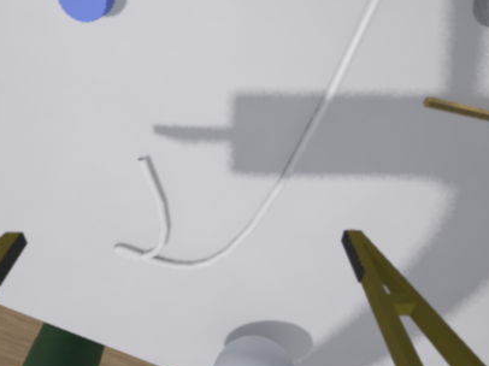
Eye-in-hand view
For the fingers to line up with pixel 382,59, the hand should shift 8.5 cm right.
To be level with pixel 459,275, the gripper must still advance 7.6 cm.
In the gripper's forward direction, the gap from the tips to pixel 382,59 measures 7.7 cm.
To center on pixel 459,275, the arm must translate right.
